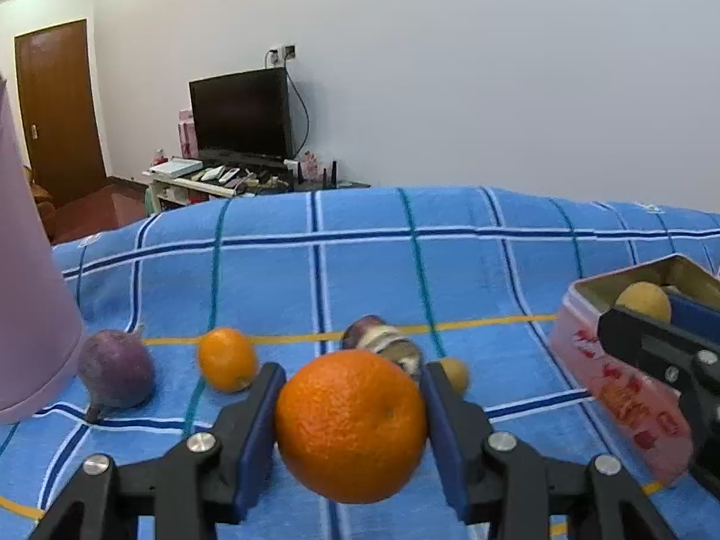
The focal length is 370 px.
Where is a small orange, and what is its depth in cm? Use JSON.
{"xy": [226, 359], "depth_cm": 20.1}
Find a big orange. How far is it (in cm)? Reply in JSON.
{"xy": [352, 426], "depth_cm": 8.8}
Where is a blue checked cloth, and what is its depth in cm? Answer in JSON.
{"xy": [363, 254], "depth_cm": 28.2}
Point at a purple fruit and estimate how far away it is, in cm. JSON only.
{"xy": [115, 371], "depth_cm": 17.2}
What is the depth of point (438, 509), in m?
0.144
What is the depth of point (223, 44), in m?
1.697
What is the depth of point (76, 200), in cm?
323.4
